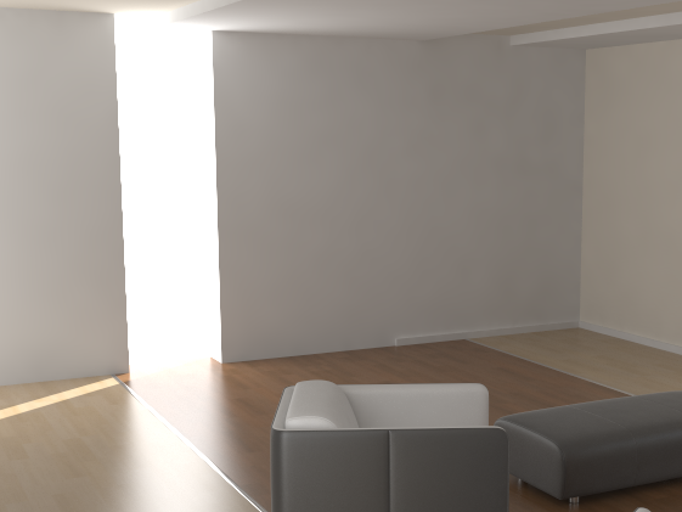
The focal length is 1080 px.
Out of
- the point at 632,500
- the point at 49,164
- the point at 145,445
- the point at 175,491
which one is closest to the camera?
the point at 632,500

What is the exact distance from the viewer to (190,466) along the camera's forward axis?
5.85 m

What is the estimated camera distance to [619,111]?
9.12 meters

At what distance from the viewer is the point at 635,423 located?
5.22 meters

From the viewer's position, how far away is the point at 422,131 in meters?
8.96

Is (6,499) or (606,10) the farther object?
(606,10)

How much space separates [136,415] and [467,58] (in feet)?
13.5

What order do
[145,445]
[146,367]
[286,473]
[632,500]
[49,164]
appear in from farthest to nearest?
[146,367], [49,164], [145,445], [632,500], [286,473]

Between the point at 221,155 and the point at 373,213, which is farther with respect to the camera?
the point at 373,213

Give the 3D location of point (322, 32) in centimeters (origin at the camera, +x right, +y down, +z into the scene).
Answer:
(-13, -167, 821)

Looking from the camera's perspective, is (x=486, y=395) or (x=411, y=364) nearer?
(x=486, y=395)

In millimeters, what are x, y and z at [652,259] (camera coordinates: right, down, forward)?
(2595, 26, 8806)

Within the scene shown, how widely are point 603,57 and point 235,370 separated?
417cm

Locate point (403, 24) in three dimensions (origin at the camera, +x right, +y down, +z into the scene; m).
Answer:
(0.44, -1.60, 7.57)

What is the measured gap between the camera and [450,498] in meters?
4.09

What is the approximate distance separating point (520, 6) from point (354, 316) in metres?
3.33

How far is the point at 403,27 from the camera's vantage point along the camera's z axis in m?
7.74

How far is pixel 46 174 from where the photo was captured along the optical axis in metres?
7.83

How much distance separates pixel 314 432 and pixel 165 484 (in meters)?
1.74

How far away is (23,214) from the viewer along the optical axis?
25.6 ft

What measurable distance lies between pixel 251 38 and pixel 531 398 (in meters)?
3.44

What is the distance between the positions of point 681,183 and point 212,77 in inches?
147

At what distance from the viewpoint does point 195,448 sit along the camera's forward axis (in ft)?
20.3
